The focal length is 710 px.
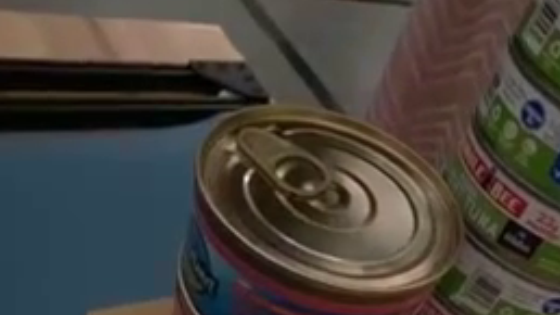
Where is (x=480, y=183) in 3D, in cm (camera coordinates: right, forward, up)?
(7.0, 23.8, -0.9)

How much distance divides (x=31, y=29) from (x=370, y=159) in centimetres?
55.2

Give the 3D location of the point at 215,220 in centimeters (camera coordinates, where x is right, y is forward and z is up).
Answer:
(-1.7, 19.7, -1.7)

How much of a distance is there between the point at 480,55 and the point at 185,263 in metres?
1.58

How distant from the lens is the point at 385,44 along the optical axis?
295.5 centimetres

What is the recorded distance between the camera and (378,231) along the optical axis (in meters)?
0.21

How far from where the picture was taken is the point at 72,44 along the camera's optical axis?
0.71m

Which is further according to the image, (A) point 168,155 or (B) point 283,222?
(A) point 168,155

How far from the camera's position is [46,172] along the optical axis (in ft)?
1.88

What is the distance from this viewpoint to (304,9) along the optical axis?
9.824ft

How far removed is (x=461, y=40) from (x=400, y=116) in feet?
0.89

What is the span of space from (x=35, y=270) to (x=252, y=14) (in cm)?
240.5

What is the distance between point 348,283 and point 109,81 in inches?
20.64

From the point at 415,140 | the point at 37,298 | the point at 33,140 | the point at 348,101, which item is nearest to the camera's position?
the point at 37,298

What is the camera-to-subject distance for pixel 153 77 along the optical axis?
0.70 metres

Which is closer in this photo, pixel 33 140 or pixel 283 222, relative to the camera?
pixel 283 222

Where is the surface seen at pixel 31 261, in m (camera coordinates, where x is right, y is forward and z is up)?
(-0.163, 0.498, -0.071)

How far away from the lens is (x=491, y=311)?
24.7cm

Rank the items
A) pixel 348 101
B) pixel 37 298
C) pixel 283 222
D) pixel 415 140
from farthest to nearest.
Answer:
pixel 348 101 → pixel 415 140 → pixel 37 298 → pixel 283 222

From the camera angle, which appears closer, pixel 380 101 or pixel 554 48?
pixel 554 48

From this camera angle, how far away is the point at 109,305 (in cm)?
48.4

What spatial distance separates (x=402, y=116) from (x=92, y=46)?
1.26m

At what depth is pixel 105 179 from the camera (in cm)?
58.2
